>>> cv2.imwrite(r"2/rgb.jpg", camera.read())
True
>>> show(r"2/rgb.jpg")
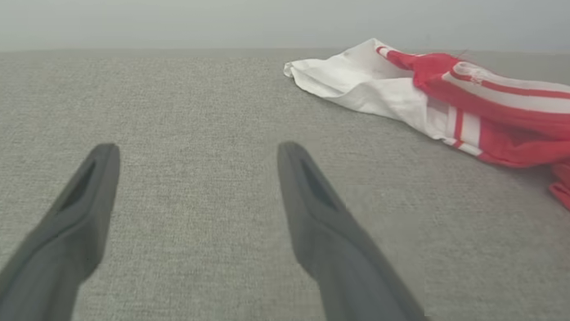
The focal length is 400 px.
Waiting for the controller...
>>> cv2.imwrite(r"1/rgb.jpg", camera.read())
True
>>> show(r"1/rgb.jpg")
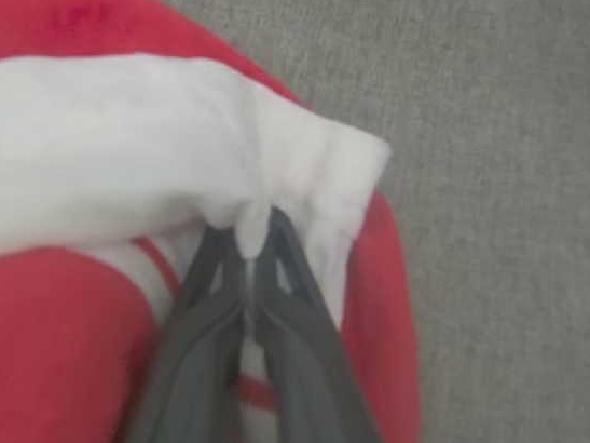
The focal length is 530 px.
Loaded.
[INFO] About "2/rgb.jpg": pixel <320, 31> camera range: 577mm
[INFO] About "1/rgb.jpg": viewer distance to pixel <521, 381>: 119mm
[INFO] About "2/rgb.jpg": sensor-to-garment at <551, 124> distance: 240mm
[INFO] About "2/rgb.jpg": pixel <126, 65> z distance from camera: 364mm
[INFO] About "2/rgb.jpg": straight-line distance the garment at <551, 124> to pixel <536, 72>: 179mm
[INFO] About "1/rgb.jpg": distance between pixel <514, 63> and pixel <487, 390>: 89mm
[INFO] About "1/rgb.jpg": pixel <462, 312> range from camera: 122mm
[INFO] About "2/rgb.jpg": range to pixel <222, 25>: 555mm
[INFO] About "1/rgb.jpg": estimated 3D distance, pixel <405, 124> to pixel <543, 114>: 40mm
